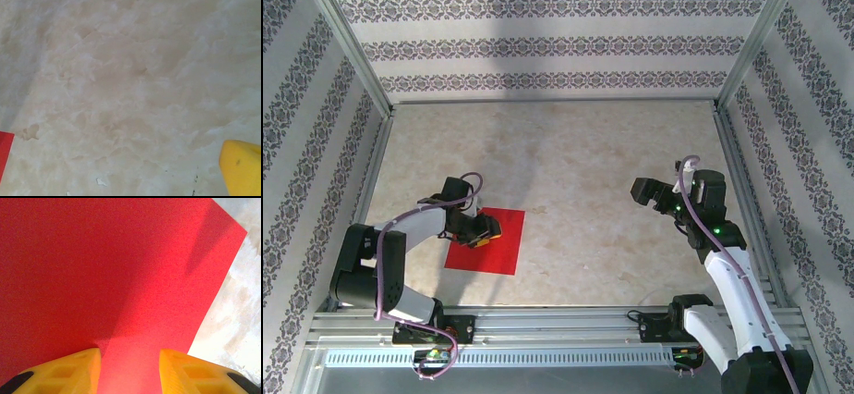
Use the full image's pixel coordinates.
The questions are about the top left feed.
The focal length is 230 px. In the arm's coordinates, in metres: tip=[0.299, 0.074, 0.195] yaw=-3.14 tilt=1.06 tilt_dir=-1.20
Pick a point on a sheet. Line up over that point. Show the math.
Sheet: at (4, 156)
Where the gripper would land: (205, 173)
Offset right in the image ≈ -0.332 m
Offset up in the image ≈ 0.039 m
Image right, in the arm's axes = (cos(yaw), sin(yaw)) = (cos(-3.14), sin(-3.14)) = (-1.000, -0.002)
Image up, in the arm's axes = (-sin(yaw), cos(yaw)) = (0.002, -1.000)
Move = offset right · image right + offset up · image up = -0.332 · (-1.000, -0.002) + 0.039 · (0.002, -1.000) = (0.332, -0.038) m
New position = tip + move = (0.299, 0.074) + (0.332, -0.038) = (0.631, 0.036) m
Distance to move = √(0.332² + (-0.038)²) = 0.334 m
Already lined up (within 0.02 m)? 0.334 ≥ 0.02, so no
